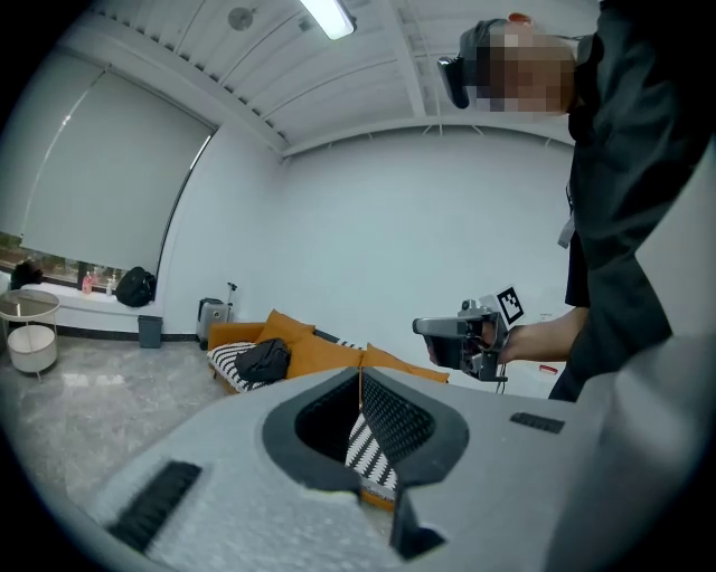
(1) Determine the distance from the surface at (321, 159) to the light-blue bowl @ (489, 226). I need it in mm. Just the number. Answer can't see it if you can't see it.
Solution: can't see it
